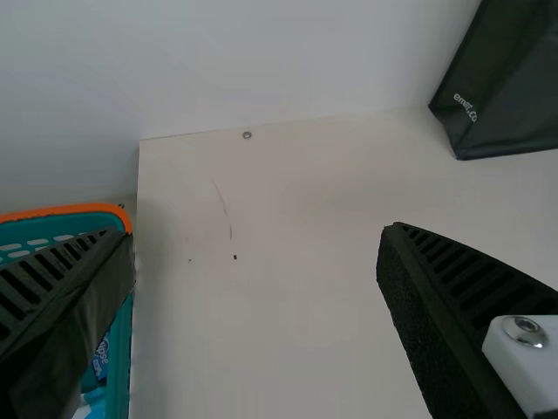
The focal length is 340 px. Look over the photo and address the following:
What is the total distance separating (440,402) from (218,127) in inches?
20.06

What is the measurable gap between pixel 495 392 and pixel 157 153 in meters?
0.52

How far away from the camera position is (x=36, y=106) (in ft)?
1.46

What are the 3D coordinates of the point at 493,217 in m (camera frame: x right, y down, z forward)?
(0.301, 0.019, 0.472)

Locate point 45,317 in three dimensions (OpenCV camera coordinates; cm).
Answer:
(-5.1, 2.5, 7.4)

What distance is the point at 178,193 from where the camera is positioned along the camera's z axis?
48.5 centimetres

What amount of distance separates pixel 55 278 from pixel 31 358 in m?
0.03

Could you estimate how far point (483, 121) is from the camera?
482mm

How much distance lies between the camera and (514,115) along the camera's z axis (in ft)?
1.56

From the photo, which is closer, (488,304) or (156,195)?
(488,304)

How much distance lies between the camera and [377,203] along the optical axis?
1.579ft

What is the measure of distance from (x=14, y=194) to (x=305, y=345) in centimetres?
54.7

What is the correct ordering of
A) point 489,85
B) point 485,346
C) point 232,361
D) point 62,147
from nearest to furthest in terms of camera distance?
point 485,346
point 232,361
point 489,85
point 62,147

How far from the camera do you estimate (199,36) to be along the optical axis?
0.41 m

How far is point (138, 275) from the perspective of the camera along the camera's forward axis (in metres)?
0.42

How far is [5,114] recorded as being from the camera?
447mm

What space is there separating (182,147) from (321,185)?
0.727ft

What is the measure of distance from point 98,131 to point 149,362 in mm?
333

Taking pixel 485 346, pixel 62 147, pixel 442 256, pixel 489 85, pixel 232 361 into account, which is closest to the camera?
pixel 485 346

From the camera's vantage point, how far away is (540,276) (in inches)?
16.88

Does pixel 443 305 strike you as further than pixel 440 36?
No

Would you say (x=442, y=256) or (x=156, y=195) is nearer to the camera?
(x=442, y=256)

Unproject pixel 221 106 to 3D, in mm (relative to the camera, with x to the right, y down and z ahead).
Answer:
(-85, -145, 504)
